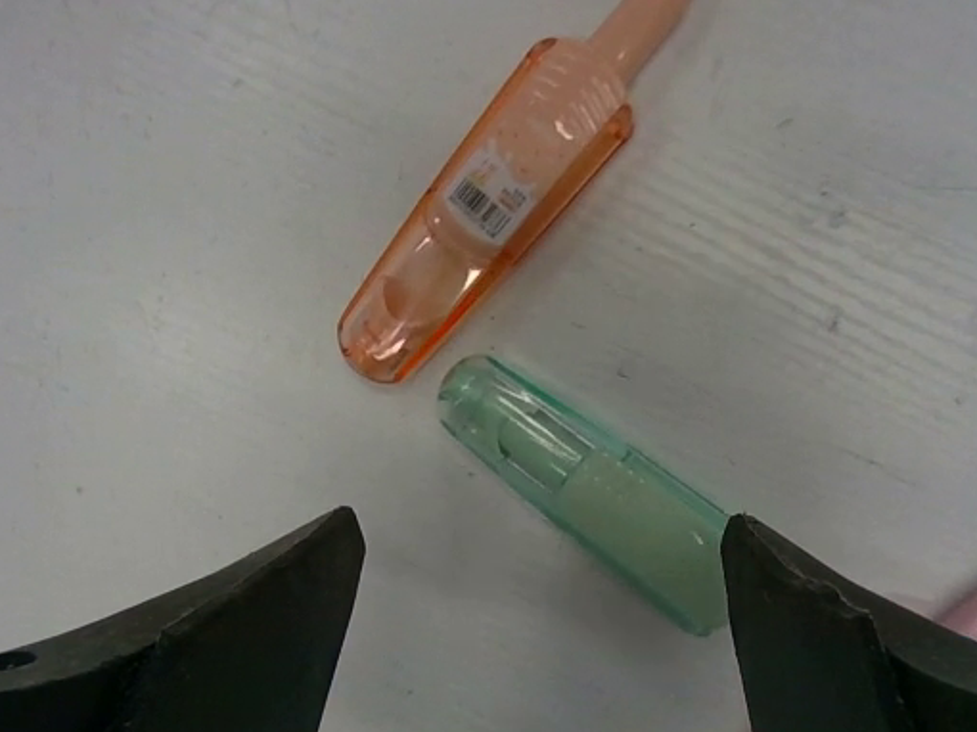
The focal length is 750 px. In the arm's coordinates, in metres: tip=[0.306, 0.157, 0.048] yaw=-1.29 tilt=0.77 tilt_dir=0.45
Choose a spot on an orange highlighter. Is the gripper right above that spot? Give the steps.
Orange highlighter: at (552, 129)
Where the gripper would land: (563, 504)
Gap right in the picture ~ -0.001 m
Gap up in the picture ~ 0.080 m
Picture right, in the arm's axes = (cos(yaw), sin(yaw)) = (cos(-1.29), sin(-1.29)) = (0.277, -0.961)
Picture up, in the arm's axes = (-sin(yaw), cos(yaw)) = (0.961, 0.277)
Move = gap right * picture right + gap up * picture up = -0.001 * (0.277, -0.961) + 0.080 * (0.961, 0.277) = (0.077, 0.023) m
Target = tip + move = (0.306, 0.157) + (0.077, 0.023) = (0.383, 0.180) m
Distance to move = sqrt(0.077**2 + 0.023**2) = 0.080 m
Lined up (within 0.02 m)? 0.080 >= 0.02, so no
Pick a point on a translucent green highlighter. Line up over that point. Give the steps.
Translucent green highlighter: at (623, 504)
Where the gripper would land: (563, 504)
Gap right in the picture ~ 0.014 m
Gap up in the picture ~ 0.000 m
Picture right, in the arm's axes = (cos(yaw), sin(yaw)) = (cos(-1.29), sin(-1.29)) = (0.277, -0.961)
Picture up, in the arm's axes = (-sin(yaw), cos(yaw)) = (0.961, 0.277)
Move = gap right * picture right + gap up * picture up = 0.014 * (0.277, -0.961) + 0.000 * (0.961, 0.277) = (0.004, -0.013) m
Target = tip + move = (0.306, 0.157) + (0.004, -0.013) = (0.310, 0.144) m
Distance to move = sqrt(0.004**2 + (-0.013)**2) = 0.014 m
Lined up before moving (within 0.02 m)? 0.014 < 0.02, so yes
